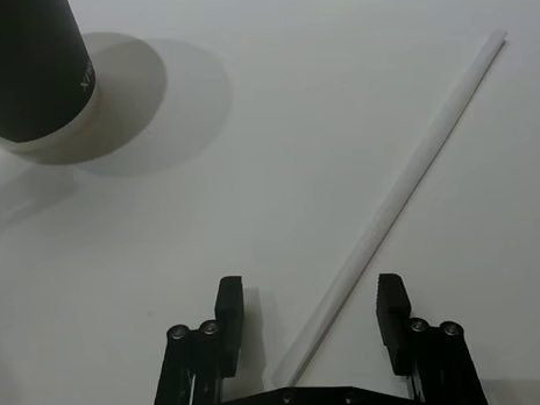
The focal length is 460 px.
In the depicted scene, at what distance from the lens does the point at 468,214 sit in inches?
7.82

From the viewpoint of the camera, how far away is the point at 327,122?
22.8 cm

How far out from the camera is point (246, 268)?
19.3 cm

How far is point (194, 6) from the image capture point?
0.28m

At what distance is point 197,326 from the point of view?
18.2 centimetres

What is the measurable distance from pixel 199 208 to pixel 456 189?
4.61 inches

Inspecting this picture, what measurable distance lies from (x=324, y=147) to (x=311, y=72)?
0.162ft

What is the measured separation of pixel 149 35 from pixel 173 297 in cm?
16.2

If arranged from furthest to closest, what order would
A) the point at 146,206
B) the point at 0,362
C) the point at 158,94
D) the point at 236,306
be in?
the point at 158,94 → the point at 146,206 → the point at 0,362 → the point at 236,306

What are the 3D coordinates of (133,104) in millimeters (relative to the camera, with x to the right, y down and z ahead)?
(-72, -52, 243)

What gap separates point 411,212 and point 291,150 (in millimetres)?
63

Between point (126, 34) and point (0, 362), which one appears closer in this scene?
point (0, 362)

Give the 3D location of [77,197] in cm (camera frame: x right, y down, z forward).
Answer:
(-9.1, -0.3, 21.7)

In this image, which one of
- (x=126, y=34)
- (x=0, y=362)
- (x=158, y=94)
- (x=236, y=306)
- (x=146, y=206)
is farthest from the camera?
(x=126, y=34)

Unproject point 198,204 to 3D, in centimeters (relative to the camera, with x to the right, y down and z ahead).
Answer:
(-3.3, 0.1, 21.1)

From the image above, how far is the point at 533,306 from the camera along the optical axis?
6.99 inches

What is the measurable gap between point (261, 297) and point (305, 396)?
0.07 meters

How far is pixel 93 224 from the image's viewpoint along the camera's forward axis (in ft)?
0.69

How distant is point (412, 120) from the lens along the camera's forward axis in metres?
0.23

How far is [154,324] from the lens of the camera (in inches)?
7.23

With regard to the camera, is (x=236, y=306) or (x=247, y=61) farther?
(x=247, y=61)

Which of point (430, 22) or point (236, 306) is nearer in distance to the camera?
point (236, 306)

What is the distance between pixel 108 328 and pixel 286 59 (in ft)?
0.53
